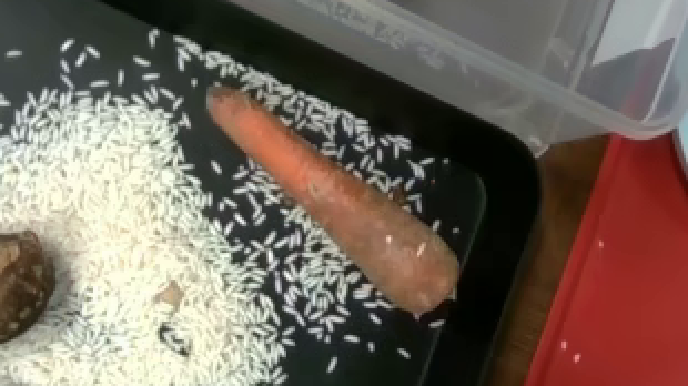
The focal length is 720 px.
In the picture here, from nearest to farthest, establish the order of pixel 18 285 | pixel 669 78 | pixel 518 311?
pixel 669 78 < pixel 18 285 < pixel 518 311

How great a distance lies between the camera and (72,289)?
0.301 metres

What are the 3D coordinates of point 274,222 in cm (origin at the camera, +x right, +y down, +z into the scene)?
(-2.8, 1.3, 31.7)

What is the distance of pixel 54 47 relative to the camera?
310 millimetres

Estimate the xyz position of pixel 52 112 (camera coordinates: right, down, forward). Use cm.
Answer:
(-11.4, -3.2, 30.7)

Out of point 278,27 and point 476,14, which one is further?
point 476,14

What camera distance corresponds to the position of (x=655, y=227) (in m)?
0.348

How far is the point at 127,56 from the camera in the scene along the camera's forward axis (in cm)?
31.4

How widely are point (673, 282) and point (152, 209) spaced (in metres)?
0.250

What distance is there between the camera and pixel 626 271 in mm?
343

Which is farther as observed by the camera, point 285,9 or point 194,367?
point 194,367

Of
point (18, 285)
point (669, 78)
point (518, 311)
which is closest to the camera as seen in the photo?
point (669, 78)

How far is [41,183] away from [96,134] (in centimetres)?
2.8

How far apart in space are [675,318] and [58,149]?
29.3 centimetres

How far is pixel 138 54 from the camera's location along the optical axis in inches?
12.42

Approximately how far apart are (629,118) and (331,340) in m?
0.157

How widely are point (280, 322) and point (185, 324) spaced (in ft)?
0.125

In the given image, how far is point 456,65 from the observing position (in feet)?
0.817

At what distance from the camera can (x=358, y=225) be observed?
294 mm

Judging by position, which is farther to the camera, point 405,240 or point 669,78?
point 405,240

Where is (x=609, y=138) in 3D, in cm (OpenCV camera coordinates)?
(13.5, -2.8, 35.1)

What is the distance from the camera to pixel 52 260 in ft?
0.987

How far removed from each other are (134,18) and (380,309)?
0.161m
